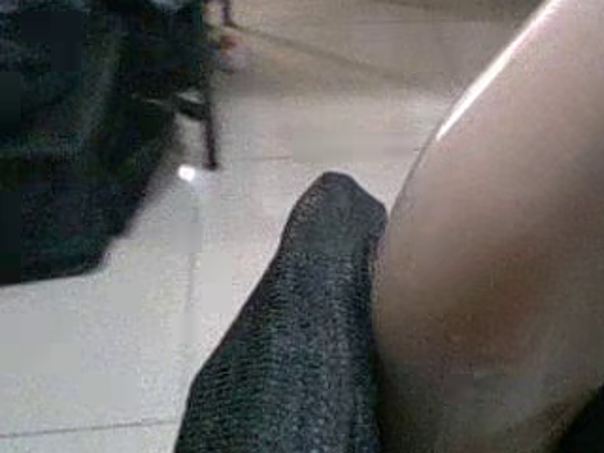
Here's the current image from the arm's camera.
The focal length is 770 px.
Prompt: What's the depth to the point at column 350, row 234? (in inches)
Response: approximately 3 in

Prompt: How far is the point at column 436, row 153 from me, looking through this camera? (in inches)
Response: approximately 2 in

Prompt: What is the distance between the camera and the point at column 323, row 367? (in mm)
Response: approximately 58 mm

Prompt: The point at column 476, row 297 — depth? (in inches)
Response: approximately 2 in

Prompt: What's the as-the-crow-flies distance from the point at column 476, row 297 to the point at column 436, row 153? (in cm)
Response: approximately 1 cm

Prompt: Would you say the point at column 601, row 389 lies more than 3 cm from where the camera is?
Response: yes

